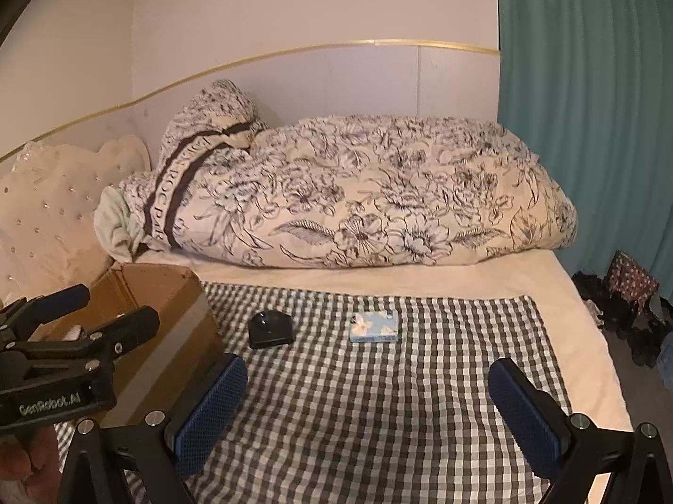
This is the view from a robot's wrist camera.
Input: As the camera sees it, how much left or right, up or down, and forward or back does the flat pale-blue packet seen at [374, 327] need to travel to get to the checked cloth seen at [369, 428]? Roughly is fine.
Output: Left: 0 in / down: 4 in / back: 4 in.
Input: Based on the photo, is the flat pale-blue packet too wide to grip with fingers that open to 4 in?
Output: Nope.
